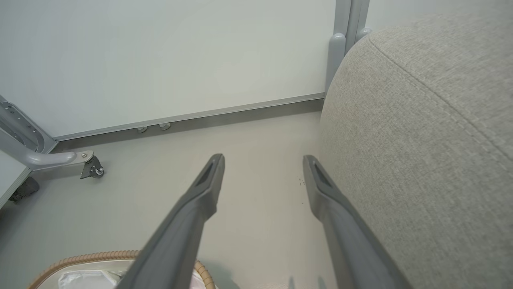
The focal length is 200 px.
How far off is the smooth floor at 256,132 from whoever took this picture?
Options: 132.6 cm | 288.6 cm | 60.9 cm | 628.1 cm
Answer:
60.9 cm
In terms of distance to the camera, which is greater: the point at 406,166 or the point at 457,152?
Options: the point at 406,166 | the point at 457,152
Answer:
the point at 406,166
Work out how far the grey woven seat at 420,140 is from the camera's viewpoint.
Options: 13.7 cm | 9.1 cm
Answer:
13.7 cm
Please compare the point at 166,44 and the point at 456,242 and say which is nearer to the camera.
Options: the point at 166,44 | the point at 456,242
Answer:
the point at 456,242
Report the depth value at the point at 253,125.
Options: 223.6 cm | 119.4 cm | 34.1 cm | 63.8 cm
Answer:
63.8 cm
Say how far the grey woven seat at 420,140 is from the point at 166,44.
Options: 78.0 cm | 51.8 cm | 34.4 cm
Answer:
51.8 cm
